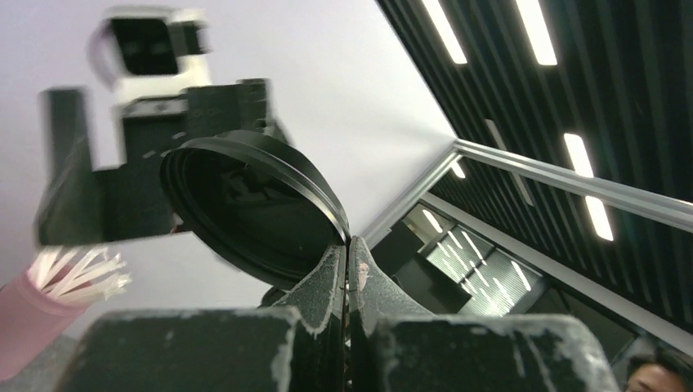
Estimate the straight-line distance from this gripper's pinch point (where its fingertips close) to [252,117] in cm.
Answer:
13.5

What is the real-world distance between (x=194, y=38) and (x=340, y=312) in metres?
0.26

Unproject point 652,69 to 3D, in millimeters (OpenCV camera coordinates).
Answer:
(1394, -596, 1625)

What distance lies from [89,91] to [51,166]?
21.85 inches

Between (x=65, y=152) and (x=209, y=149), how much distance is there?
0.415 ft

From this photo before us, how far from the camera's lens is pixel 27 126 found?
0.60m

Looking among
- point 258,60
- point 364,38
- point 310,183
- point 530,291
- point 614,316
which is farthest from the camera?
point 530,291

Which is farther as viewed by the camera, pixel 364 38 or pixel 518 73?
pixel 518 73

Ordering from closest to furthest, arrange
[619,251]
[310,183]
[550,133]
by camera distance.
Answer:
[310,183] → [550,133] → [619,251]

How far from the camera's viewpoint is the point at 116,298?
74.8 centimetres

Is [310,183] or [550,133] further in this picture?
[550,133]

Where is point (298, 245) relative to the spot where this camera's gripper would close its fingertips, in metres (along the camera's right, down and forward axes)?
(-0.024, 0.005, 0.021)

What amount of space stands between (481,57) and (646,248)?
1.89m

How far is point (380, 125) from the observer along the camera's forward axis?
87.0 centimetres

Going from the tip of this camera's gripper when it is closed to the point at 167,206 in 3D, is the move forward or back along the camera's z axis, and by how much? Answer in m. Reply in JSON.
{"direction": "forward", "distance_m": 0.089}

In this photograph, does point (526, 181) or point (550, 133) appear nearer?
point (550, 133)

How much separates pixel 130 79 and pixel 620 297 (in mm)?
4264

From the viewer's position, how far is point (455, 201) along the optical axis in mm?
5020

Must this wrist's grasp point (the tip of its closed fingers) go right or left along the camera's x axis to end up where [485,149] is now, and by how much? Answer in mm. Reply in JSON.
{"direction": "right", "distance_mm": 326}

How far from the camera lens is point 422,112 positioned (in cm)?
90.7

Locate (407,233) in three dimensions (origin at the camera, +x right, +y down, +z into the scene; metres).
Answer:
(0.173, 0.113, 1.109)

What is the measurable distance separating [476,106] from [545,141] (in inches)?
25.44

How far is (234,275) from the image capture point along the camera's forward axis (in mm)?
850

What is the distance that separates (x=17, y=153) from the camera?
60.3 cm

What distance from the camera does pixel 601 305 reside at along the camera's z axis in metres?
3.42

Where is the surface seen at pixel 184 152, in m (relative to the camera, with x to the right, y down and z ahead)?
(-0.069, -0.018, 0.144)

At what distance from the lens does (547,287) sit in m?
3.89
